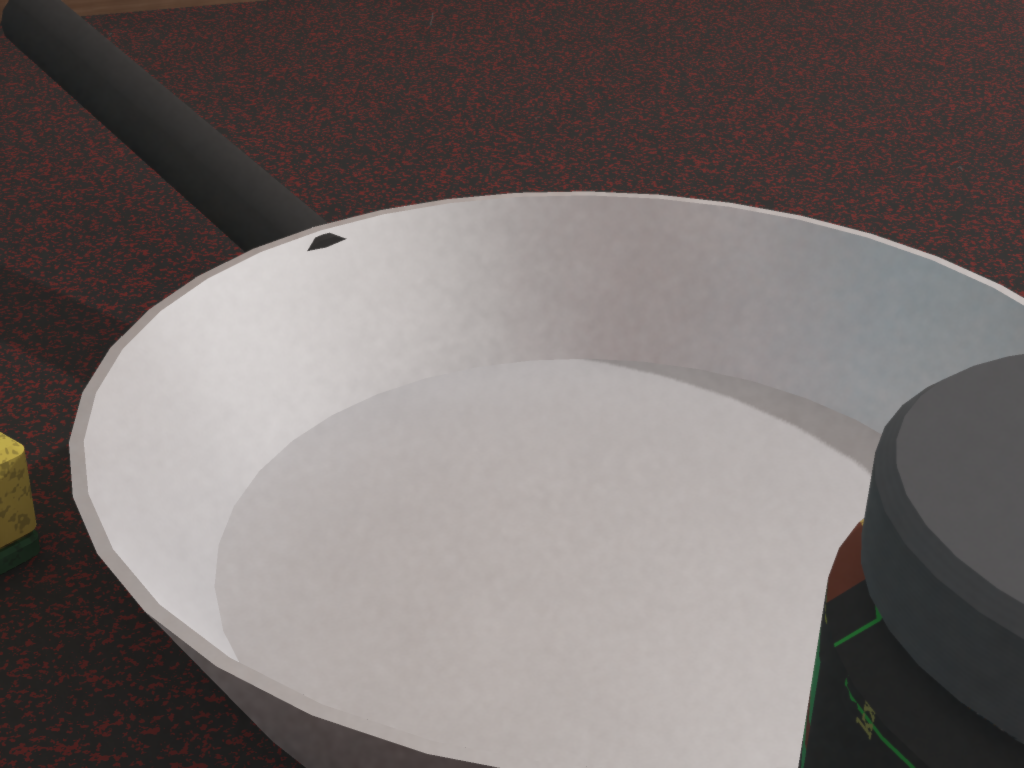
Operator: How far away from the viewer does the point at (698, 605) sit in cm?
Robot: The distance from the camera to the point at (698, 605) is 34.0cm.
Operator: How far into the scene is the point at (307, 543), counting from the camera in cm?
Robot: The depth of the point at (307, 543) is 35.7cm.
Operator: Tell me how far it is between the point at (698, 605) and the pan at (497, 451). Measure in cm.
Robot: Between the point at (698, 605) and the pan at (497, 451), the distance is 7.8cm.
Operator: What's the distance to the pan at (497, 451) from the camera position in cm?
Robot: The pan at (497, 451) appears at a camera distance of 39.4cm.
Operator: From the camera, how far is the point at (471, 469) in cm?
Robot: In this image, the depth of the point at (471, 469) is roughly 38.6cm.
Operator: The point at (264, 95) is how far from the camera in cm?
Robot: The distance from the camera to the point at (264, 95) is 64.5cm.
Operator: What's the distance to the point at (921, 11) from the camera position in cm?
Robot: As far as I can tell, the point at (921, 11) is 78.3cm from the camera.
